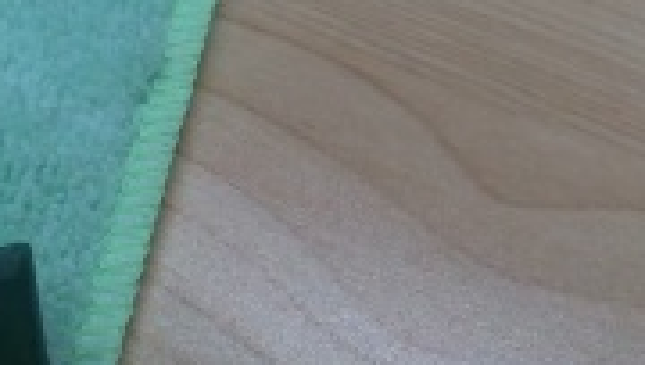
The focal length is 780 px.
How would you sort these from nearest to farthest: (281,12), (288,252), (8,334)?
(8,334) → (288,252) → (281,12)

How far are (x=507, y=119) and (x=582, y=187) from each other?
0.01m

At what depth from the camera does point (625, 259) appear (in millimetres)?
103

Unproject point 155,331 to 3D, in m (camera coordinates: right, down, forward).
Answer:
(-0.022, 0.019, 0.101)

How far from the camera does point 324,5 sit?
5.03 inches

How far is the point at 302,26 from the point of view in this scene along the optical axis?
0.13 metres

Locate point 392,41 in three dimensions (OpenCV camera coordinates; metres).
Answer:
(0.011, -0.022, 0.124)

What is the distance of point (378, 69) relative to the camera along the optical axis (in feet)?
0.40

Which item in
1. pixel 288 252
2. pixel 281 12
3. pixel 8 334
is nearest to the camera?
pixel 8 334

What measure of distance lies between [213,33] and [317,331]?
0.05m

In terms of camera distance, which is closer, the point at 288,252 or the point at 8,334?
the point at 8,334

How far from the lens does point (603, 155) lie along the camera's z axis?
11.2 centimetres

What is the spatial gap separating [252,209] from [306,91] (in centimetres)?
2.2

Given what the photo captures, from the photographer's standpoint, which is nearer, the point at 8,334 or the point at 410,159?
the point at 8,334

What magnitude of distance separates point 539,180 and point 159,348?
57mm

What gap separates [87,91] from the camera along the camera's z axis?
0.391ft

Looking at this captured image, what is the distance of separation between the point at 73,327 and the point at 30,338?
0.02 meters

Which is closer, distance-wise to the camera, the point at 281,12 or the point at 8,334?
the point at 8,334

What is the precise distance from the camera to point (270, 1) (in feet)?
0.42

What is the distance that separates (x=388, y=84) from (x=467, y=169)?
1.9cm

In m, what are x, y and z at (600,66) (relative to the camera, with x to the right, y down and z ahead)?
(0.043, -0.018, 0.120)

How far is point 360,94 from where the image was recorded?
11.9 centimetres

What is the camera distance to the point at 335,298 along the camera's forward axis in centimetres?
10.2
